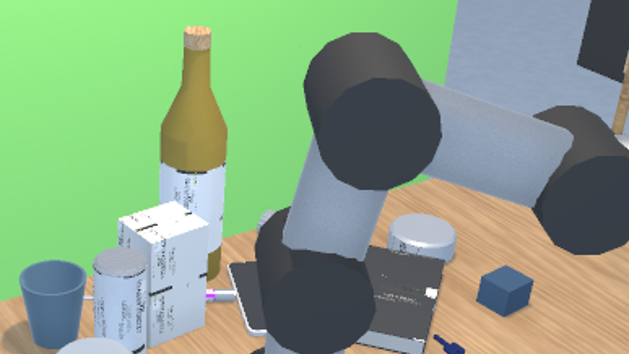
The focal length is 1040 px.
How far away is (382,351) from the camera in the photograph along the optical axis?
113.6 cm

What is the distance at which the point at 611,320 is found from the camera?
123.6 cm

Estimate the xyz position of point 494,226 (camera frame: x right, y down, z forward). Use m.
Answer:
(0.242, 0.068, 1.420)

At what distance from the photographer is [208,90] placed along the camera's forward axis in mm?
1144

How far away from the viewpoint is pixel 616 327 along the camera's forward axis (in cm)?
122.4

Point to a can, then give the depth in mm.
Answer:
[423,236], 1305 mm

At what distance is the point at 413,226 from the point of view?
132.6 centimetres

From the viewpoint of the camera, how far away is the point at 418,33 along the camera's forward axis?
177.1 cm

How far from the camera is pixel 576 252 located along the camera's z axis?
955mm

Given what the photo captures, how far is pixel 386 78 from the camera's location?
82.8cm

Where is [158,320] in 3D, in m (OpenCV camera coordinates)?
(-0.167, 0.153, 1.091)
